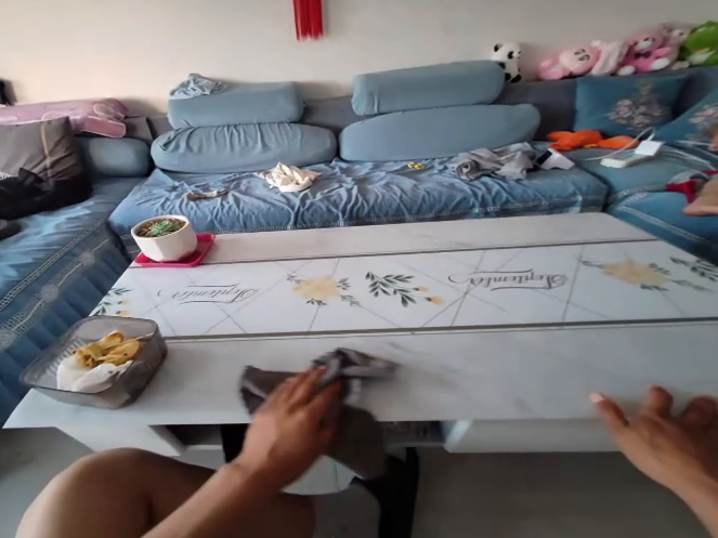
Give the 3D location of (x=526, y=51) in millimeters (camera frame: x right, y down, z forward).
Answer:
(734, -1294, 1561)

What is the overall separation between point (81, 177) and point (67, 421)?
1.378m

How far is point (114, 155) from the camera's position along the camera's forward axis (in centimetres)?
130.9

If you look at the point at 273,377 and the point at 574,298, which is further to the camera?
the point at 574,298

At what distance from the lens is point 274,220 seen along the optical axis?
1175 millimetres

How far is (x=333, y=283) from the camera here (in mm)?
709

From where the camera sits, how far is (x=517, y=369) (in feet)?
1.845

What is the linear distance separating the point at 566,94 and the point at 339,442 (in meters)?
2.032

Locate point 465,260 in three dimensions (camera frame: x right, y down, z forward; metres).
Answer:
(0.222, -0.031, 0.816)

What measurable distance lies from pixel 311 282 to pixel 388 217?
2.004 feet

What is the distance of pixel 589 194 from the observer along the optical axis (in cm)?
134.1

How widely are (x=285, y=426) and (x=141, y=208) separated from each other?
116.0 cm

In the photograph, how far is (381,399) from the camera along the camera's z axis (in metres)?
0.486

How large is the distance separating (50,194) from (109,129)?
0.490 metres

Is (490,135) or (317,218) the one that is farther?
(490,135)

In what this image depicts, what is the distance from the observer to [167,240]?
27.09 inches

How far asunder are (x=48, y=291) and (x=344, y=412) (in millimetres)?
949

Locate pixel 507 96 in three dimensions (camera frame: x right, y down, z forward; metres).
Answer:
(0.685, -1.090, 1.663)

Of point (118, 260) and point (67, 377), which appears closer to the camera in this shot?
point (67, 377)

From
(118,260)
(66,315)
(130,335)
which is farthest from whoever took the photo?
(118,260)

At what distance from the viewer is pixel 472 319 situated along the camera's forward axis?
0.654 metres

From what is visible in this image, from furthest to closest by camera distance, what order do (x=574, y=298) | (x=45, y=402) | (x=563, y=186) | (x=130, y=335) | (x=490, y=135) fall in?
(x=490, y=135) → (x=563, y=186) → (x=574, y=298) → (x=130, y=335) → (x=45, y=402)

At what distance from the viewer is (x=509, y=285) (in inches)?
29.29
